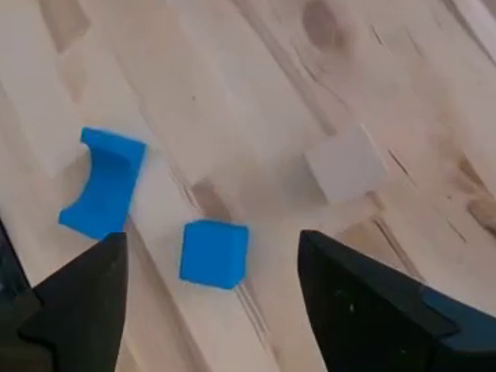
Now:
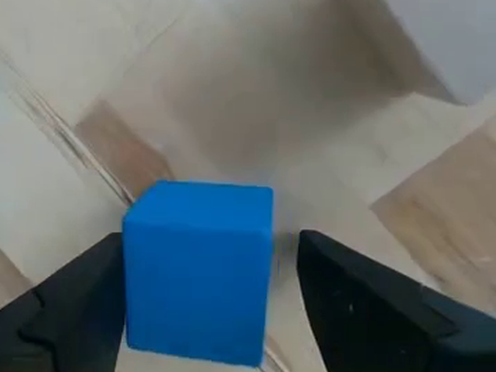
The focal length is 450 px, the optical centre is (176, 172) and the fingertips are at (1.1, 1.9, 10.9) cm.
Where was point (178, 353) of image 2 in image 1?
[199, 282]
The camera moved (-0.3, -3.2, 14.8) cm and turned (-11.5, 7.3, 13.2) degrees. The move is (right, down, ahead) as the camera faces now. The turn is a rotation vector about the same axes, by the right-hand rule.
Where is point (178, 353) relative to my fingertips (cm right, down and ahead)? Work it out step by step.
In image 1: (199, 282)
Lens distortion: small
Corrected for the turn = (199, 282) rotated by (11.5, -7.3, -13.2) degrees = (156, 189)
Shift in y = 189 − 353 = -164 px
Pixels from centre = 189 − 172 = 17 px
Depth = (focal length × move down − pixels from centre × move ahead) ÷ shift = (450 × (-3.2) − 17 × 14.8) ÷ (-164) = (-1440 − 251.6) ÷ (-164) = -1691.6 ÷ (-164) = 10.3 cm
Right of the camera = (x − centre x) × depth ÷ focal length = (178 − 176) × 10.3 ÷ 450 = 0.0 cm
Down from the camera = (y − centre y) × depth ÷ focal length = (353 − 172) × 10.3 ÷ 450 = 4.1 cm
Offset = (right, down, depth) − fingertips = (0.0, 4.1, 10.3) − (1.1, 1.9, 10.9) = (-1.1, 2.2, -0.6) cm
Would the fingertips close on that exact spot? no
